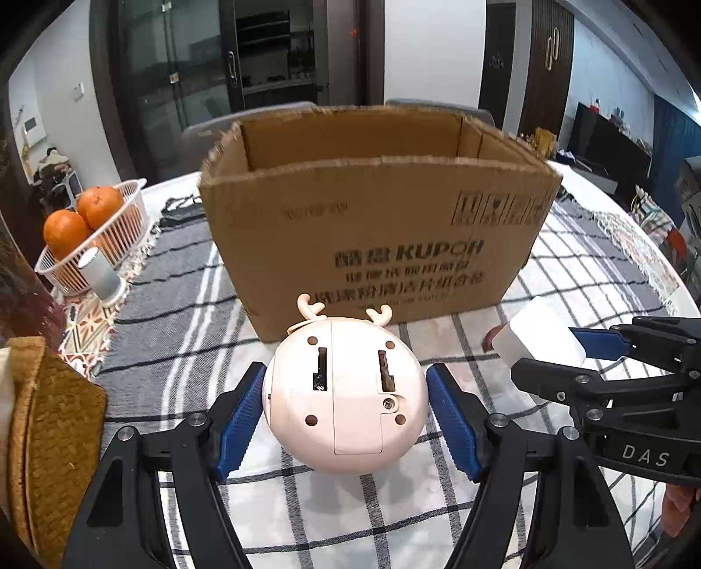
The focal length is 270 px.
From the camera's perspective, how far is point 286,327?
0.21 metres

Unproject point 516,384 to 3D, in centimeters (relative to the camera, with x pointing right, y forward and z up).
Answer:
(9.4, 12.3, -4.8)

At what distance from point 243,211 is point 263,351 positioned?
0.13 meters

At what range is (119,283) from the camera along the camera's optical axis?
0.871 ft

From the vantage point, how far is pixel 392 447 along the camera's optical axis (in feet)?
0.29

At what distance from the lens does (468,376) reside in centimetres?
19.9

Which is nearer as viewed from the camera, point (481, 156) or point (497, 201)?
point (497, 201)

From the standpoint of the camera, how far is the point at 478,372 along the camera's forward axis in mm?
200

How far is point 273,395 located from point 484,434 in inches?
2.96

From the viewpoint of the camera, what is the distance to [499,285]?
0.699ft

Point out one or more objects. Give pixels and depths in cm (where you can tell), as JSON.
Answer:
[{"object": "round cream deer-shaped toy", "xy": [346, 394], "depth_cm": 9.7}, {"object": "woven mat", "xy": [48, 438]}, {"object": "charger", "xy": [539, 346], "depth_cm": 11.9}, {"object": "open cardboard box", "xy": [373, 245], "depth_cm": 15.5}, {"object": "small grey cylinder", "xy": [101, 274]}]

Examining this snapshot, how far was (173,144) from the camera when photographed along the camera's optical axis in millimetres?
1143

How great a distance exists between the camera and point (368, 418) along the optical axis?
92 mm

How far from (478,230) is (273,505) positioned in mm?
230

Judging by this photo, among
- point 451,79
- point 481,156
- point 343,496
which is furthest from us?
point 451,79

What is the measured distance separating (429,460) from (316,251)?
159mm

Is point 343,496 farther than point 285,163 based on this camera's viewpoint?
No

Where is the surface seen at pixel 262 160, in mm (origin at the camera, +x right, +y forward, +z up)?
(-83, 230, 133)
